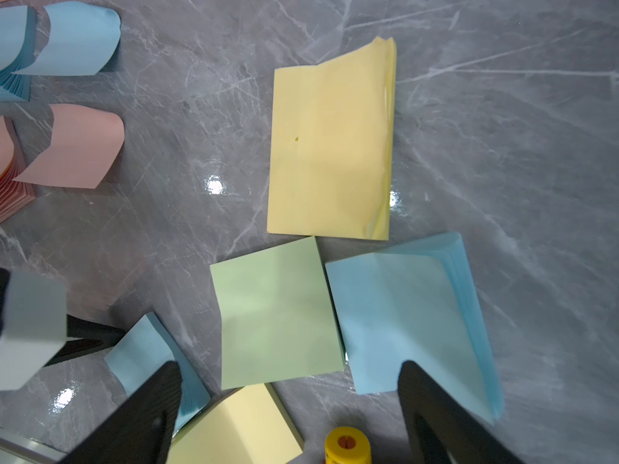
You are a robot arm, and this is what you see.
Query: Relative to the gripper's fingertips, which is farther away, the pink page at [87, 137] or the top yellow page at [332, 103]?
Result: pink page
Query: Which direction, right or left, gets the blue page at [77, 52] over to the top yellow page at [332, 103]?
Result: right
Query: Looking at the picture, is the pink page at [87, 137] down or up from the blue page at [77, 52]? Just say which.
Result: down
